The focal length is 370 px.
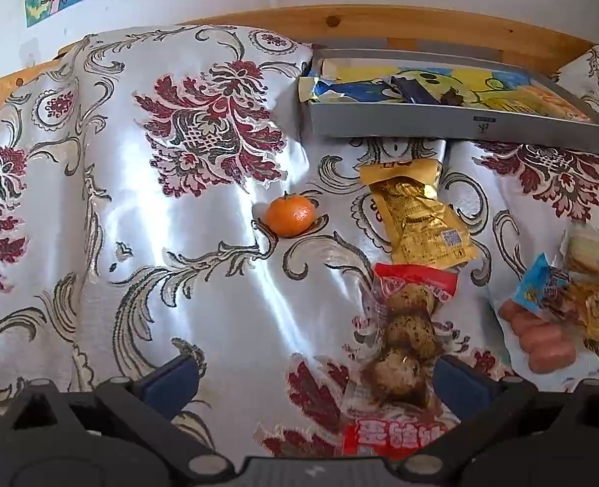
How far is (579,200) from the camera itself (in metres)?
0.267

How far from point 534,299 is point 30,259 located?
34.8 cm

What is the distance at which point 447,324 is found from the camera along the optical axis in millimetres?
227

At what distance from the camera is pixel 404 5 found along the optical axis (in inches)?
19.94

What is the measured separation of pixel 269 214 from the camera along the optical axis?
0.286 meters

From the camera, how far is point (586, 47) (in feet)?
1.383

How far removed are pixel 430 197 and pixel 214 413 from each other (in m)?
0.217

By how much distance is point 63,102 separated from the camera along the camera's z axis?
0.319m

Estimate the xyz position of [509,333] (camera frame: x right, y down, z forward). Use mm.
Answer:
(136, 57, 205)

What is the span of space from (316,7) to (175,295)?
18.77 inches

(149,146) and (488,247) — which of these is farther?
(149,146)

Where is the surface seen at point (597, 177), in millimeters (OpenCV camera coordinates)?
(297, -73, 275)

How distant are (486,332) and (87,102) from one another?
37.9 centimetres

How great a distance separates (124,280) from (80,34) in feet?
2.179

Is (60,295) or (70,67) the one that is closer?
(60,295)

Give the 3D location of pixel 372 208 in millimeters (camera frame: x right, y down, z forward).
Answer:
(58, -28, 286)

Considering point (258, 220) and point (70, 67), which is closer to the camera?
point (258, 220)

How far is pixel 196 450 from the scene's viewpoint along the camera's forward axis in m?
0.062

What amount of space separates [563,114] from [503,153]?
11.1 centimetres

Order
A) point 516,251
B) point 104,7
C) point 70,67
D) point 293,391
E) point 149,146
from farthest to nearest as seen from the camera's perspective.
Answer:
point 104,7 → point 70,67 → point 149,146 → point 516,251 → point 293,391

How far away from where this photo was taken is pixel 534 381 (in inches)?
6.80

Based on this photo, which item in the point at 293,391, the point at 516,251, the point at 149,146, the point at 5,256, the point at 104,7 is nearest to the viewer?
the point at 293,391

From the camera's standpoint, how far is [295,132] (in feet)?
1.171
